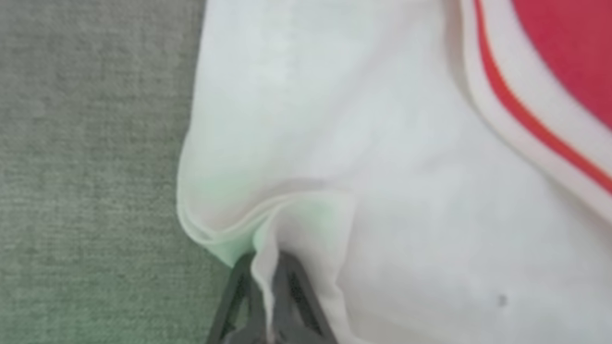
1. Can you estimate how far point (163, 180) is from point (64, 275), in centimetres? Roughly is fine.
3
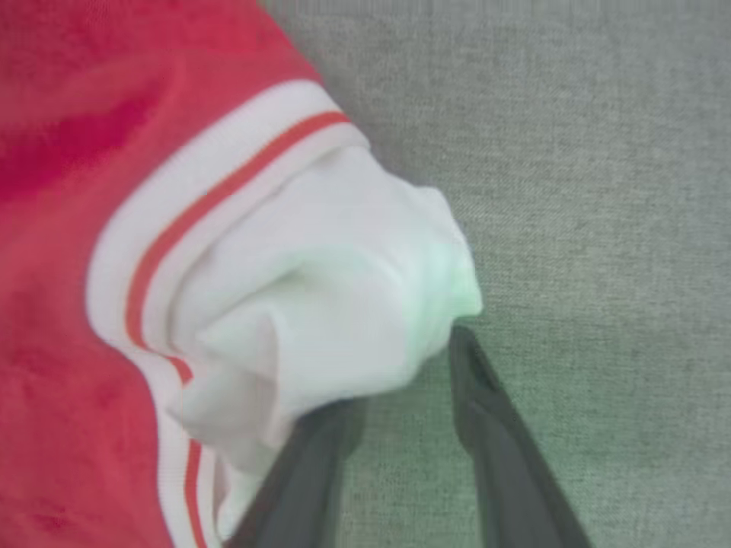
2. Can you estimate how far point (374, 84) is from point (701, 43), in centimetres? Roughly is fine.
11
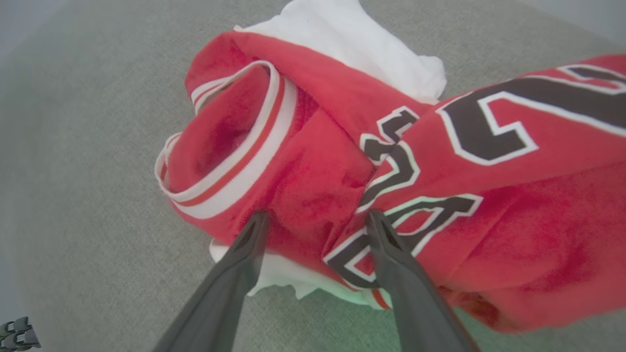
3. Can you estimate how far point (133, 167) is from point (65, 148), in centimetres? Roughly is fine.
9
